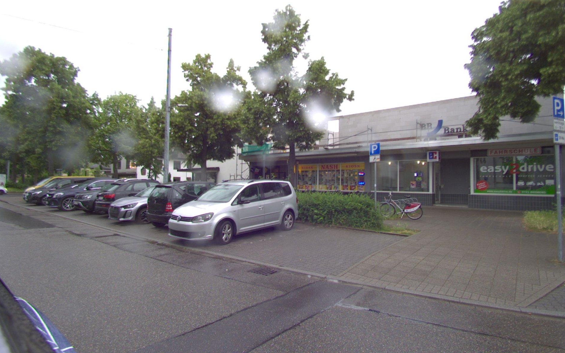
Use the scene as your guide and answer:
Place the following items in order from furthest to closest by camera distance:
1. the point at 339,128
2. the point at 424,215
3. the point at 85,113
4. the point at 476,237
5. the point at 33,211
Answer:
the point at 85,113
the point at 339,128
the point at 33,211
the point at 424,215
the point at 476,237

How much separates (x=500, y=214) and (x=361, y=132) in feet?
31.7

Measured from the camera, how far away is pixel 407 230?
31.8 ft

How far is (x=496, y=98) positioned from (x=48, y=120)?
3226 cm

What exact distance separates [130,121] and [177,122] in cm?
1798

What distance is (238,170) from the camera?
34750mm

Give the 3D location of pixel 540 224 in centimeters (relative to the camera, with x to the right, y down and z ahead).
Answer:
(872, 158, 1019)

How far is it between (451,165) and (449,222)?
9.41 metres

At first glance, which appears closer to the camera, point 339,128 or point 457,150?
point 457,150

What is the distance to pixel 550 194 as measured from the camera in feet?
49.8

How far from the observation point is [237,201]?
7.99 m

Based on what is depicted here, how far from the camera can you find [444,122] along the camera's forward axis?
17.8 m

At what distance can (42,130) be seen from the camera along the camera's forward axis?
84.7ft

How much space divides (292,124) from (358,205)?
9.04 m

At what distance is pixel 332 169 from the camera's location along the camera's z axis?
2311 cm

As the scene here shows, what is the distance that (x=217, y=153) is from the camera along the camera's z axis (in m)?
24.7

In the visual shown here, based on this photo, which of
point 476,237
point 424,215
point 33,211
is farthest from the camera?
point 33,211

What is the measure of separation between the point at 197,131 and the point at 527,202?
20025 mm

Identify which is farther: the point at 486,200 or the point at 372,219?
the point at 486,200

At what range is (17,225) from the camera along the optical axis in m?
10.7

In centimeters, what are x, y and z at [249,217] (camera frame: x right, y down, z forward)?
(-92, 108, 815)

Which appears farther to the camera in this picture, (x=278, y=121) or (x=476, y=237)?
(x=278, y=121)

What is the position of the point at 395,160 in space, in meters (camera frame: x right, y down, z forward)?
(7.55, -1.06, 19.91)
